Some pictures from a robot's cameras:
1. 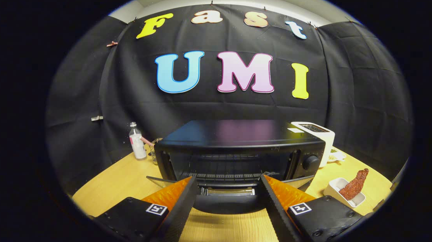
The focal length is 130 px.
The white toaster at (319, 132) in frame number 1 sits 33.4 cm from the camera.
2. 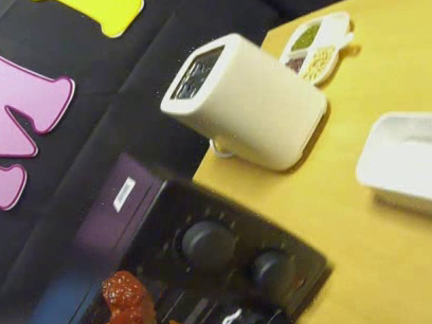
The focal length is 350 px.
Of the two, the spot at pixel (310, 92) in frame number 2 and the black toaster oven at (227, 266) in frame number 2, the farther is the spot at pixel (310, 92) in frame number 2.
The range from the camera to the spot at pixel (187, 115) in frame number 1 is 74.8 cm.
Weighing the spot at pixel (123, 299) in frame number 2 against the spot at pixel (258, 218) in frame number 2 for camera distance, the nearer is the spot at pixel (123, 299) in frame number 2.
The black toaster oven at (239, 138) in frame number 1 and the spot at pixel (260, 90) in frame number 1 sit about 62.3 cm from each other.
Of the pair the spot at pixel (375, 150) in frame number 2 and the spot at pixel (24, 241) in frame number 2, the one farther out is the spot at pixel (24, 241) in frame number 2.
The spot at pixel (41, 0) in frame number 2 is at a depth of 73.3 cm.
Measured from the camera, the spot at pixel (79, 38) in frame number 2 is 76.4 cm away.
